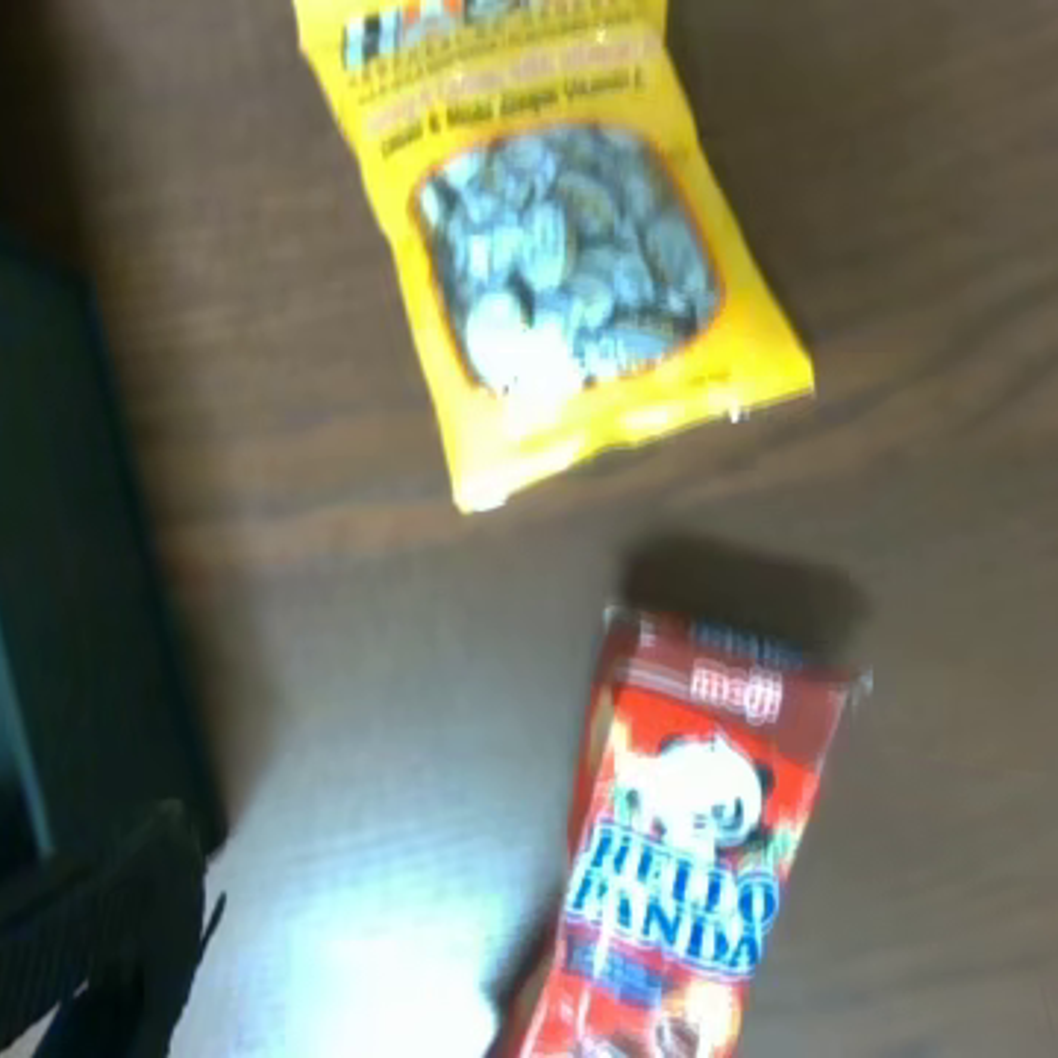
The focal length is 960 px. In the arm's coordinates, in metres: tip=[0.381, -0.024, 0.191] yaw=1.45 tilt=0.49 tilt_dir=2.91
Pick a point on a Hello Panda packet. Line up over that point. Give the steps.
Hello Panda packet: at (715, 709)
Going straight down, the gripper lands at: (620, 693)
Error right in the picture: about 0.026 m
Error up in the picture: about -0.004 m
Picture right, in the arm's axes = (cos(yaw), sin(yaw)) = (cos(1.45), sin(1.45)) = (0.121, 0.993)
Picture up, in the arm's axes = (-sin(yaw), cos(yaw)) = (-0.993, 0.121)
Move = error right * picture right + error up * picture up = 0.026 * (0.121, 0.993) + (-0.004) * (-0.993, 0.121) = (0.007, 0.025) m
Goal = tip + move = (0.381, -0.024) + (0.007, 0.025) = (0.388, 0.001) m
Length of the move = sqrt(0.007^2 + 0.025^2) = 0.026 m
Already lined up (within 0.02 m)? 0.026 >= 0.02, so no
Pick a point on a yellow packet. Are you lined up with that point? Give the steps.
Yellow packet: at (606, 336)
Going straight down, the gripper lands at: (620, 693)
Error right in the picture: about -0.004 m
Error up in the picture: about 0.098 m
Picture right, in the arm's axes = (cos(yaw), sin(yaw)) = (cos(1.45), sin(1.45)) = (0.121, 0.993)
Picture up, in the arm's axes = (-sin(yaw), cos(yaw)) = (-0.993, 0.121)
Move = error right * picture right + error up * picture up = -0.004 * (0.121, 0.993) + 0.098 * (-0.993, 0.121) = (-0.098, 0.008) m
Goal = tip + move = (0.381, -0.024) + (-0.098, 0.008) = (0.283, -0.016) m
Length of the move = sqrt((-0.098)^2 + 0.008^2) = 0.098 m
Lined up (within 0.02 m)? 0.098 >= 0.02, so no
